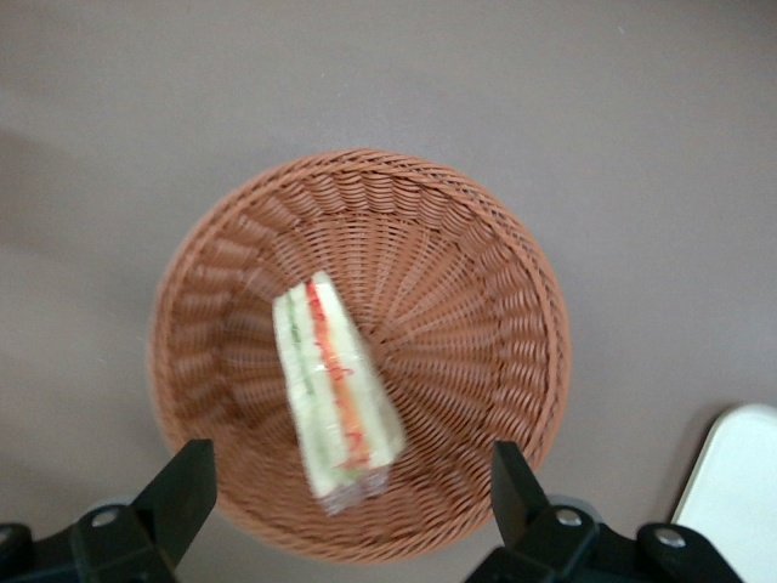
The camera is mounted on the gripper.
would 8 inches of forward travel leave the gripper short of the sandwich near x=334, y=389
nope

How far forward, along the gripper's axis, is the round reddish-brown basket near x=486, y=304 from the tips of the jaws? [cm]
20.7 centimetres

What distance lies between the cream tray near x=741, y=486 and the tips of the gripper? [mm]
403 millimetres

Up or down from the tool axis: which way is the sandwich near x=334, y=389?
down

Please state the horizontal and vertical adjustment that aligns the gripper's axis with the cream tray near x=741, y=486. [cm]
right: 31.0 centimetres, down: 14.5 centimetres

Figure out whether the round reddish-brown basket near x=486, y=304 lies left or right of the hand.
right

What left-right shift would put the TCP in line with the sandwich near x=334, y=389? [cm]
left: 2.2 centimetres

